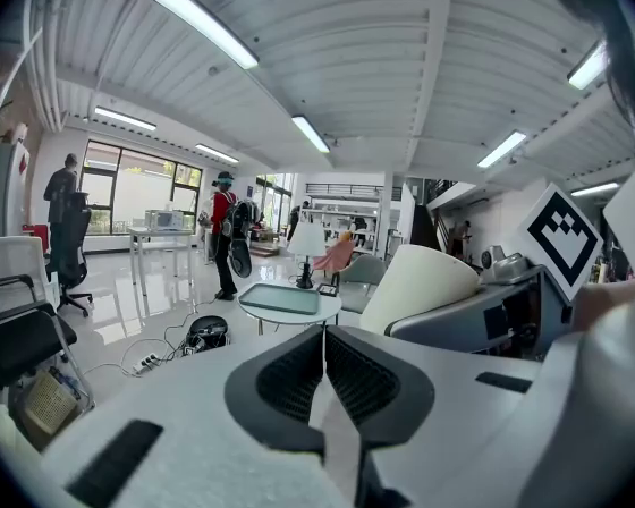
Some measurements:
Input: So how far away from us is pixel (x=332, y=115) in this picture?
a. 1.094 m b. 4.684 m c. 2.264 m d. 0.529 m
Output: c
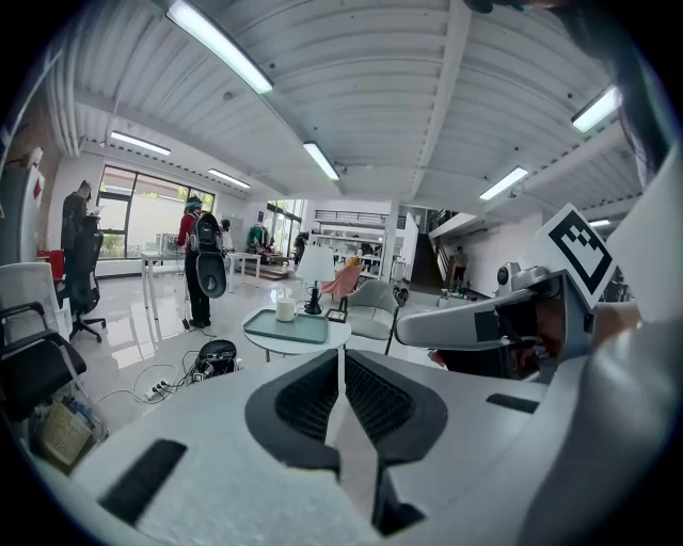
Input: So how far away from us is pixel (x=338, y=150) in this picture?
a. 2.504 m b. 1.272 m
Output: a
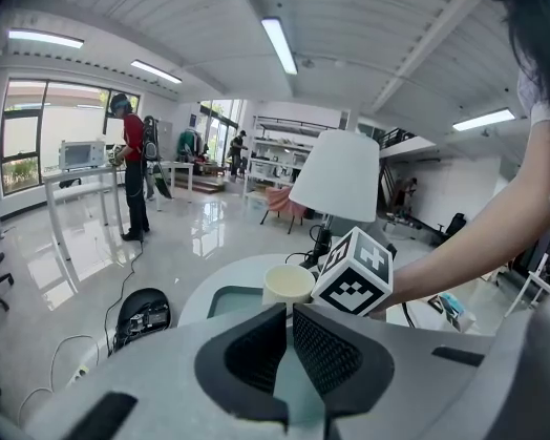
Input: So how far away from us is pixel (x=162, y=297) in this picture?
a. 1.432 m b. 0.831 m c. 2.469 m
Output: b
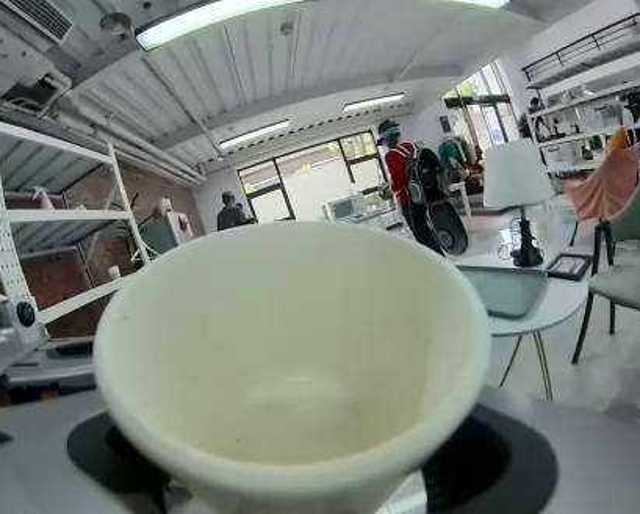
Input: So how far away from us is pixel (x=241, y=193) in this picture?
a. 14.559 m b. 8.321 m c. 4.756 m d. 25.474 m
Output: c
